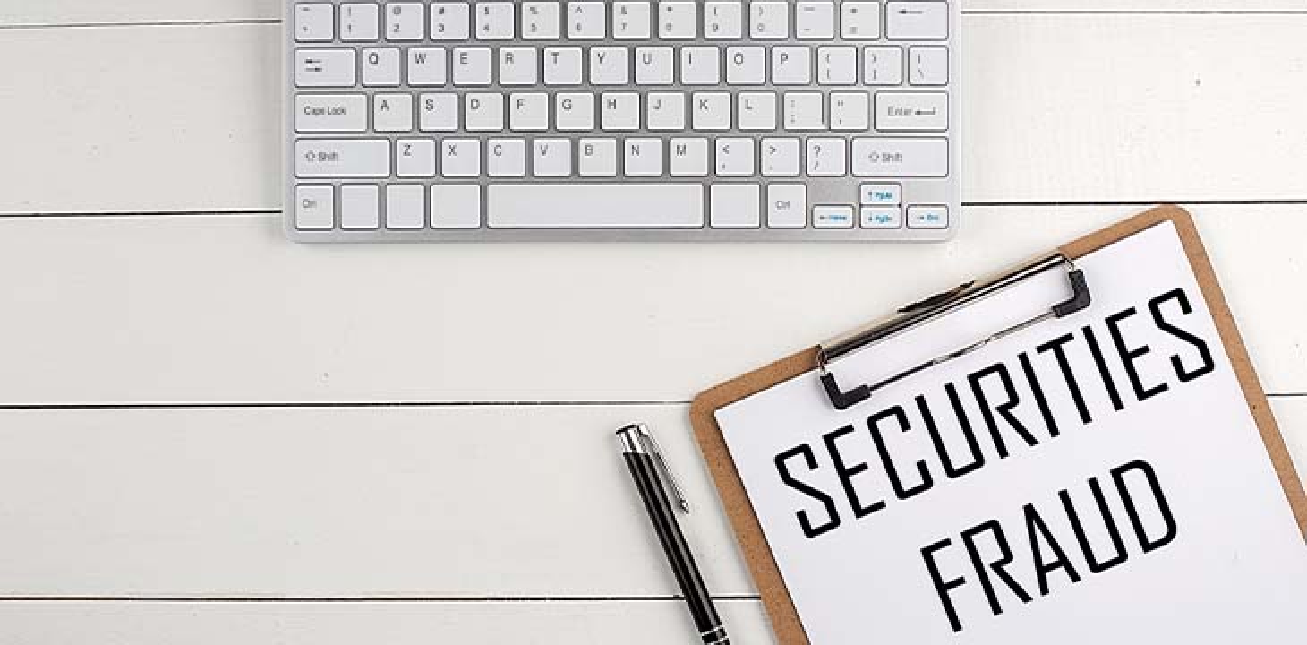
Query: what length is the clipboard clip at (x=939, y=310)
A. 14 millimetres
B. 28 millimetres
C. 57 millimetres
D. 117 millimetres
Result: D.
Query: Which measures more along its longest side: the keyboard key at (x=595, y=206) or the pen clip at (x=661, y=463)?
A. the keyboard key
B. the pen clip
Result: A.
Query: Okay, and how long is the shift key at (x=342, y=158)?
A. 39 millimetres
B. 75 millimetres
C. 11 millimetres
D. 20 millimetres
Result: A.
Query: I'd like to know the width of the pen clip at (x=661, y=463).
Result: 4 millimetres.
